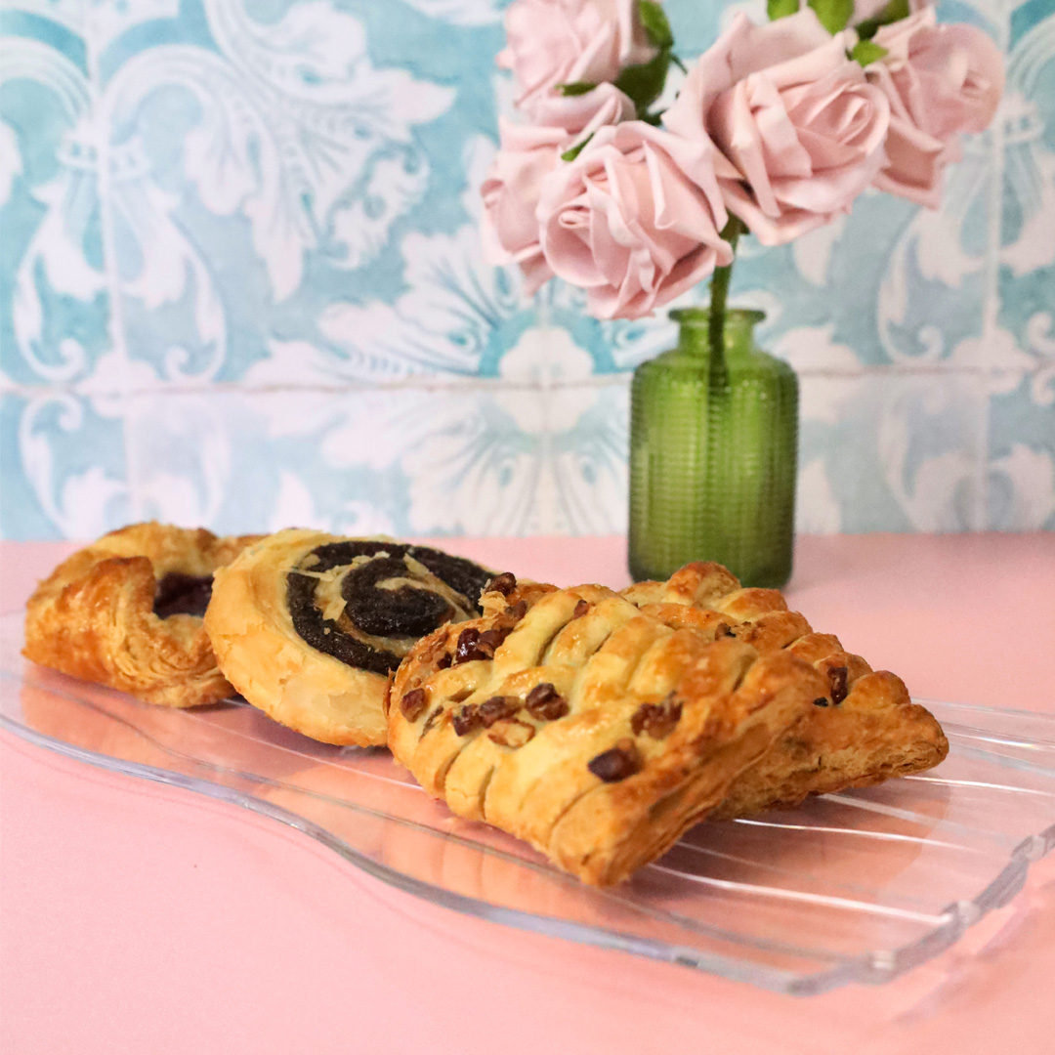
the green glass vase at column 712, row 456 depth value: 25.2 inches
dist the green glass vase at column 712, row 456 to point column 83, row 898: 11.6 inches
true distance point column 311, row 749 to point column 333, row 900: 2.9 inches
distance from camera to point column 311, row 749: 20.6 inches
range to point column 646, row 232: 22.2 inches
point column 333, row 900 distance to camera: 18.1 inches
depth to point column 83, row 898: 18.3 inches
